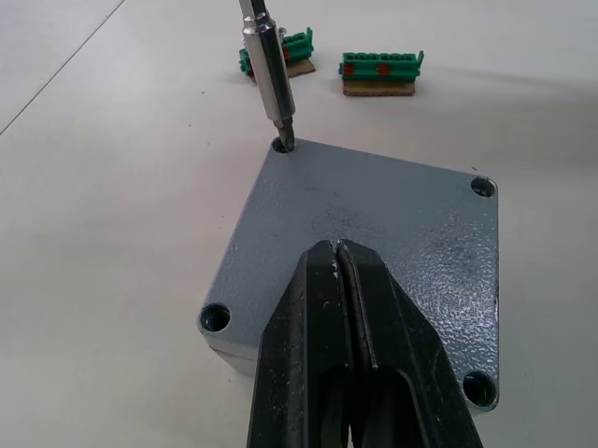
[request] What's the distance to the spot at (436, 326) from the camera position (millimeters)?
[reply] Approximately 94 millimeters.
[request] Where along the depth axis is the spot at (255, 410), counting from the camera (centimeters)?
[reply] 5.5 centimeters or so.
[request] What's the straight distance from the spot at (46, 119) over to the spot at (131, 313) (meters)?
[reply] approx 0.145 meters
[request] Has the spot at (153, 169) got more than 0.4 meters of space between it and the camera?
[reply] no
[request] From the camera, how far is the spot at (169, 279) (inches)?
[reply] 6.3 inches or so.
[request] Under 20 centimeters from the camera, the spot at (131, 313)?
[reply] yes
